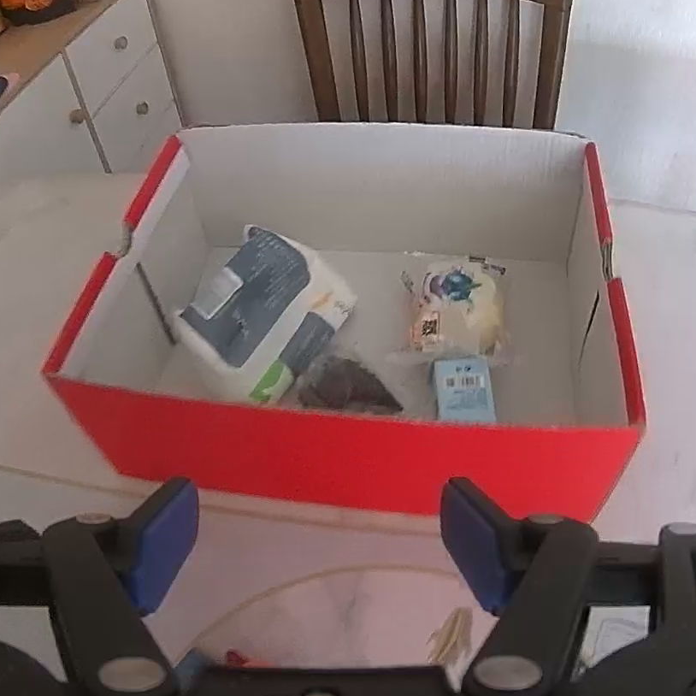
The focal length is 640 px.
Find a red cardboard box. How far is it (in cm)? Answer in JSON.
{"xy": [360, 450], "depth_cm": 27.7}
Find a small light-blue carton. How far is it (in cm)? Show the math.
Pixel: (463, 392)
Edges: (434, 395), (492, 387)
Size in pixels = √((492 − 434)² + (395 − 387)²) = 59 px
Physical size ≈ 3.3 cm
Depth = focal length × physical size / size in pixels = 640 × 3.3 / 59 = 35.8 cm
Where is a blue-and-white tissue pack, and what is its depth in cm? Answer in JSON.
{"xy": [262, 316], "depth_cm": 38.4}
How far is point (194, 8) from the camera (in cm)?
104.2
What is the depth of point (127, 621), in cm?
6.6
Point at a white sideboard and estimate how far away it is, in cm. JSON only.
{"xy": [62, 98], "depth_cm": 82.4}
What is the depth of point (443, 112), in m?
1.10
